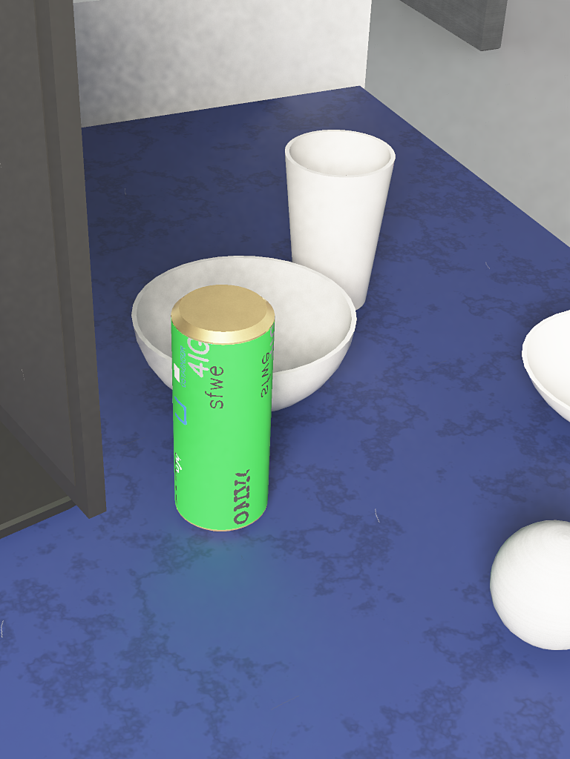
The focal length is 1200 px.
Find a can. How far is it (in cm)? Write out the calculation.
Location: (222, 405)
Edge pixels: (223, 284), (223, 531)
Apparent span = 531 - 284 = 247 px
True span ≈ 13.9 cm
Distance = focal length * true span / apparent span = 1200 * 13.9 / 247 = 67.5 cm
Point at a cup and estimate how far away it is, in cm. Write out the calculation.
Location: (338, 204)
Edge pixels: (315, 270), (345, 130)
Apparent span = sqrt((345 - 315)^2 + (270 - 130)^2) = 143 px
True span ≈ 10.1 cm
Distance = focal length * true span / apparent span = 1200 * 10.1 / 143 = 84.8 cm
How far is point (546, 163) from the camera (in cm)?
256.5
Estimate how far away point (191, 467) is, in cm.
64.7
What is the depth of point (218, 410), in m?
0.618
